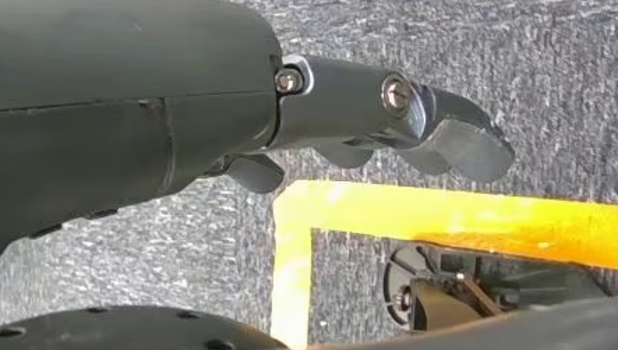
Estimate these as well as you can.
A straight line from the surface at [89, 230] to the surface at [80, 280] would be 10.0cm long.
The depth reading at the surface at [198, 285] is 88.9cm.
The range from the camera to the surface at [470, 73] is 61.3cm.
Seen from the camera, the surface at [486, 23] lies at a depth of 60.3cm.
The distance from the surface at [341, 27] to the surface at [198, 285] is 43.1cm.
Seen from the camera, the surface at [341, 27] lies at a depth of 70.1cm.
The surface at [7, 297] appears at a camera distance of 120.0cm.
